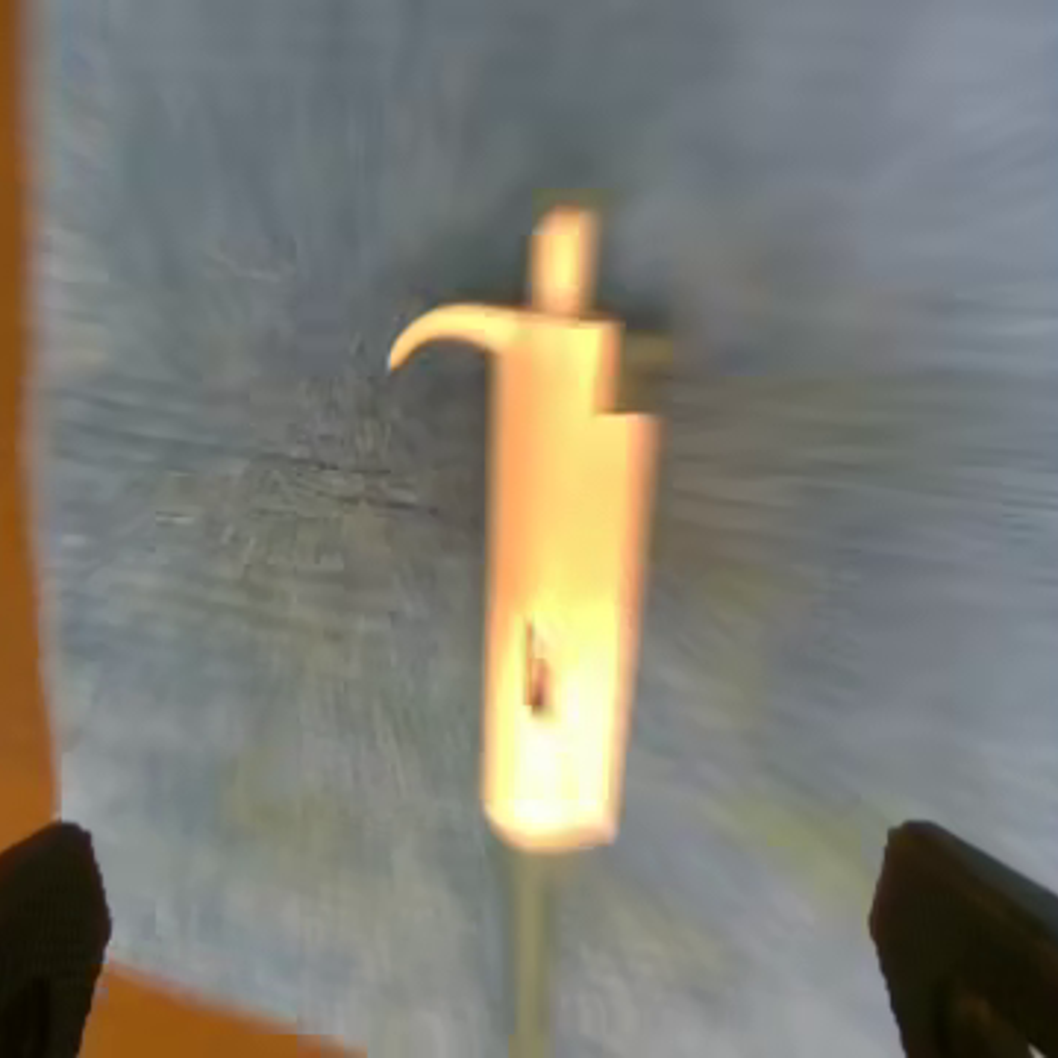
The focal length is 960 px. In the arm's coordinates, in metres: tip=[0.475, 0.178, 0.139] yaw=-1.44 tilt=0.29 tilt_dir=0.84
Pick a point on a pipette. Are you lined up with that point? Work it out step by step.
Pipette: pixel (559, 592)
Where the gripper would land: (611, 557)
Error right in the picture ≈ -0.010 m
Error up in the picture ≈ -0.008 m
Picture right, in the arm's axes = (cos(yaw), sin(yaw)) = (cos(-1.44), sin(-1.44)) = (0.130, -0.991)
Picture up, in the arm's axes = (-sin(yaw), cos(yaw)) = (0.991, 0.130)
Move = error right * picture right + error up * picture up = -0.010 * (0.130, -0.991) + (-0.008) * (0.991, 0.130) = (-0.009, 0.009) m
Goal = tip + move = (0.475, 0.178) + (-0.009, 0.009) = (0.466, 0.187) m
Distance to move = sqrt((-0.009)^2 + 0.009^2) = 0.013 m
Lined up (within 0.02 m)? 0.013 < 0.02, so yes
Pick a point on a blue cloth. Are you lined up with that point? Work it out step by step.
Blue cloth: pixel (956, 442)
Where the gripper would land: (611, 557)
Error right in the picture ≈ 0.071 m
Error up in the picture ≈ 0.026 m
Picture right, in the arm's axes = (cos(yaw), sin(yaw)) = (cos(-1.44), sin(-1.44)) = (0.130, -0.991)
Picture up, in the arm's axes = (-sin(yaw), cos(yaw)) = (0.991, 0.130)
Move = error right * picture right + error up * picture up = 0.071 * (0.130, -0.991) + 0.026 * (0.991, 0.130) = (0.035, -0.067) m
Goal = tip + move = (0.475, 0.178) + (0.035, -0.067) = (0.510, 0.111) m
Distance to move = sqrt(0.035^2 + (-0.067)^2) = 0.076 m
Lined up (within 0.02 m)? 0.076 >= 0.02, so no
